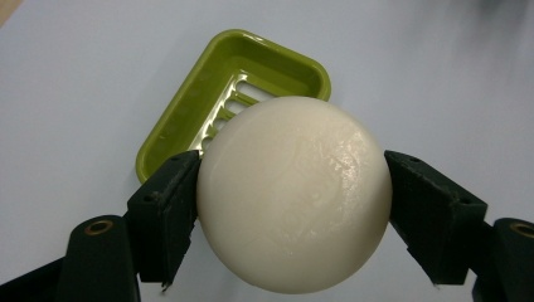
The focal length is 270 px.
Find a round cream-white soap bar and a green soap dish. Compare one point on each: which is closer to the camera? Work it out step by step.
Round cream-white soap bar: pixel (294, 185), depth: about 7.9 cm
Green soap dish: pixel (247, 71), depth: about 21.9 cm
Compare the depths: 7.9 < 21.9
Closer: round cream-white soap bar
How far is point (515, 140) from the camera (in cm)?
21.5
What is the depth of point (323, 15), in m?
0.248
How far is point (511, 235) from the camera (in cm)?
6.1
